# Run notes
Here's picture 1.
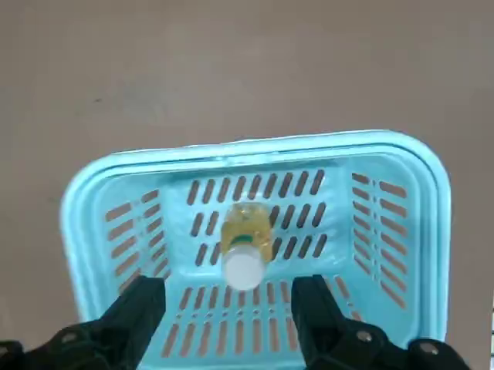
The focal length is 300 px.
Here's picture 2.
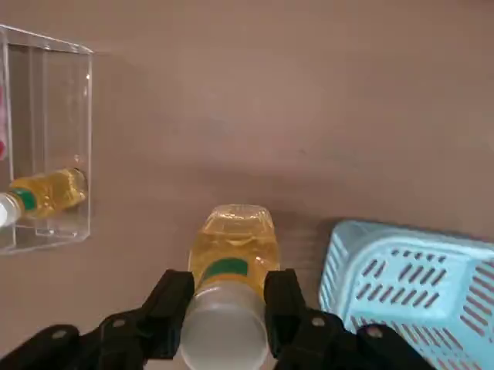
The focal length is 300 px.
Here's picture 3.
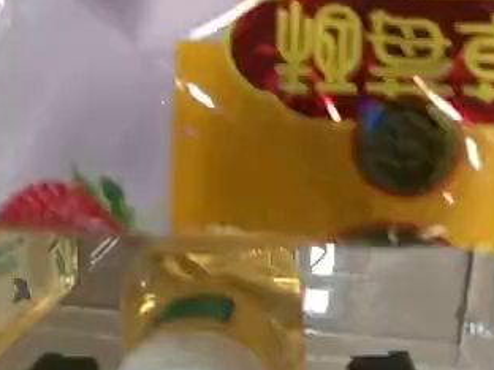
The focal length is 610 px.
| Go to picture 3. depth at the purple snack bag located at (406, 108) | 4 inches. |
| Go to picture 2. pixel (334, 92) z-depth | 19 inches. |
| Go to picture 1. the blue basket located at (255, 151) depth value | 9 inches. |
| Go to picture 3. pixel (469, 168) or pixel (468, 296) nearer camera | Pixel (469, 168). |
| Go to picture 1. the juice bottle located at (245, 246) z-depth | 11 inches. |
